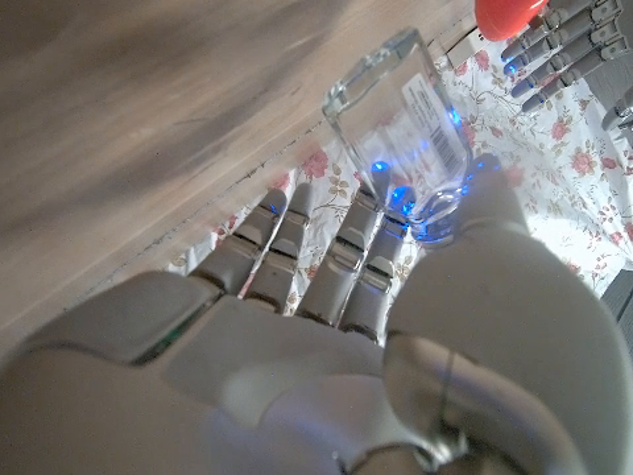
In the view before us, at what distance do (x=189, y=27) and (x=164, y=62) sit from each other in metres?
0.012

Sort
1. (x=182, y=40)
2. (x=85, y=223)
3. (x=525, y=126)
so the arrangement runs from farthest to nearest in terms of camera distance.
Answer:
(x=525, y=126), (x=85, y=223), (x=182, y=40)

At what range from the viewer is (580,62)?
1.080ft

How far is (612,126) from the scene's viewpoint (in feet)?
1.099

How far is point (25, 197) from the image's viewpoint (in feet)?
0.330

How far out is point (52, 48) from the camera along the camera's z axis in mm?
64

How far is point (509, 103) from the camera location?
0.811 meters

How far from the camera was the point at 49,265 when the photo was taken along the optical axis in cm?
16.6

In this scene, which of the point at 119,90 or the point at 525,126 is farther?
the point at 525,126

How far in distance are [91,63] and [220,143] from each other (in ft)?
0.349

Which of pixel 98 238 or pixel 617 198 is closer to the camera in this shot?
pixel 98 238

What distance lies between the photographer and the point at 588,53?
32.0cm

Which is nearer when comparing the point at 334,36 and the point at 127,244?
the point at 334,36

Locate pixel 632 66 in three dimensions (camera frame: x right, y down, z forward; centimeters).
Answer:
(152.6, -76.2, 129.9)

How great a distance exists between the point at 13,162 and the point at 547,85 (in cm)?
50.6

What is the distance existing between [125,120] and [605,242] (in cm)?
118.4

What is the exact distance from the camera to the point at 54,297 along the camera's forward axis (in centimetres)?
22.7

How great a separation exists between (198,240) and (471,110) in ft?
2.368

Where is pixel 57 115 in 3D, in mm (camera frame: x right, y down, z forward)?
(-63, -28, 80)

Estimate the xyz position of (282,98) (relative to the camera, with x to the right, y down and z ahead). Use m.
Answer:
(-0.019, -0.078, 0.185)

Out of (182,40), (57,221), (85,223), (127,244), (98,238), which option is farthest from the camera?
(127,244)

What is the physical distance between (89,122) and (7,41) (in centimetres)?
3.2

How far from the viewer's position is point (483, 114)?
0.761m
